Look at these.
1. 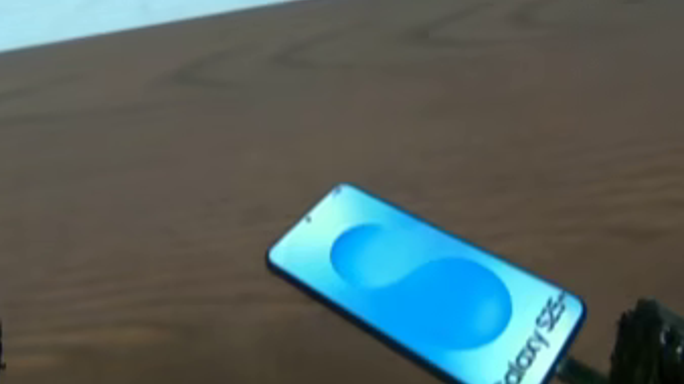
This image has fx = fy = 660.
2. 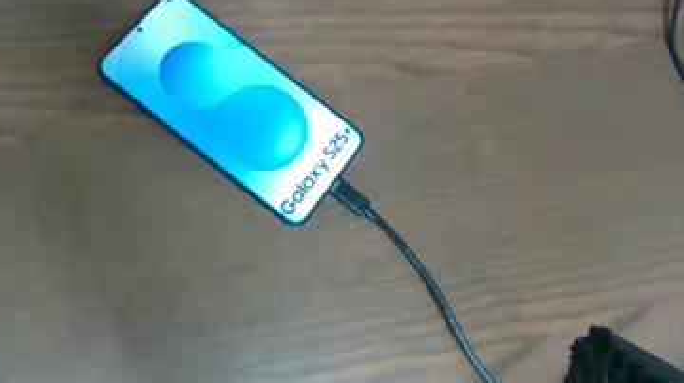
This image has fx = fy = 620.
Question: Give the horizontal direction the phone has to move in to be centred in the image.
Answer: right

